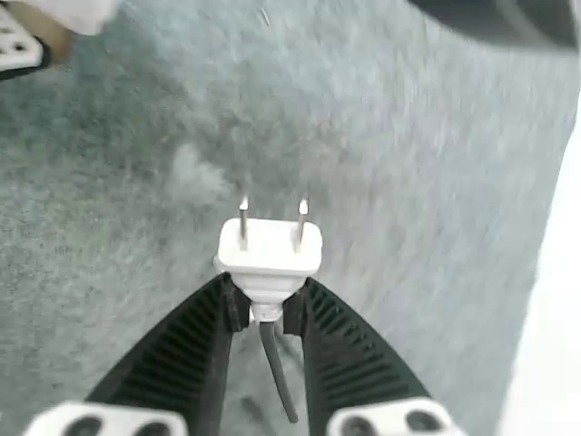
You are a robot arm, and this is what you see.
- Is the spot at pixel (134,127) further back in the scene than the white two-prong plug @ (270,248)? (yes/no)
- yes
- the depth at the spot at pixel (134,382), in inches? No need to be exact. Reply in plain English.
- The range from the camera to the spot at pixel (134,382) is 3 inches.
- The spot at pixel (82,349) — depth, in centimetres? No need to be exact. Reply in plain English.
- From where the picture was taken, the spot at pixel (82,349) is about 25 centimetres away.
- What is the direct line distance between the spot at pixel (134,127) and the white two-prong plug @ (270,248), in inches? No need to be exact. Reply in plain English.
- Going straight from the spot at pixel (134,127) to the white two-prong plug @ (270,248) covers 7 inches.
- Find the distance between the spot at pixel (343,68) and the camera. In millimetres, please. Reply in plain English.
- From where the picture was taken, the spot at pixel (343,68) is about 314 millimetres away.
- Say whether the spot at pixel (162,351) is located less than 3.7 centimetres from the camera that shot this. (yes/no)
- no
